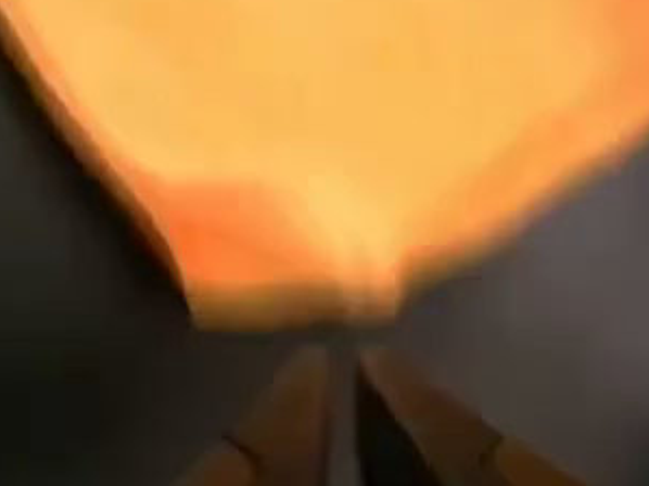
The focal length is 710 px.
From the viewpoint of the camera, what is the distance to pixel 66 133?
0.152 m

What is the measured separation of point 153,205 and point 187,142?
0.062ft

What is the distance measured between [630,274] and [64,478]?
20.3 centimetres

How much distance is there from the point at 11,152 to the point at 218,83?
50mm

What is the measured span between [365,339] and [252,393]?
3.7 centimetres

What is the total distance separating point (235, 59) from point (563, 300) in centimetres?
13.6

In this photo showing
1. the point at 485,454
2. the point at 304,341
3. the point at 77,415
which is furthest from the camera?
the point at 304,341

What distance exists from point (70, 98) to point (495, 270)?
13.5cm

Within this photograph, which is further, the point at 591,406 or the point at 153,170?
the point at 591,406

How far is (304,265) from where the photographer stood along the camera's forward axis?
6.08 inches

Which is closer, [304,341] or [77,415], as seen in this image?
[77,415]

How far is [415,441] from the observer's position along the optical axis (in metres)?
0.074

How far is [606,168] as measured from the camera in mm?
257

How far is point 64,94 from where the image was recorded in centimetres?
14.7

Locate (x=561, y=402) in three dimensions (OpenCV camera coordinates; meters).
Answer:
(0.076, 0.052, 0.231)

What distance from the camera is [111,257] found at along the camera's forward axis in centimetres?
15.6

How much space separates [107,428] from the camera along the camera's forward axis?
151 mm

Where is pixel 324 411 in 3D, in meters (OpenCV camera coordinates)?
(0.000, 0.020, 0.084)

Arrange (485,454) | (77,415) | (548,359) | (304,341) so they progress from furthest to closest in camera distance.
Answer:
1. (548,359)
2. (304,341)
3. (77,415)
4. (485,454)

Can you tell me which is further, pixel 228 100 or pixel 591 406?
pixel 591 406

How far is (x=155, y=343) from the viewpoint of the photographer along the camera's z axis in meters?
0.159

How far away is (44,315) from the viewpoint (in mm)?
146

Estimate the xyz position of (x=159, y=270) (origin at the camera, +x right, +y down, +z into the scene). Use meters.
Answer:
(-0.039, 0.006, 0.162)
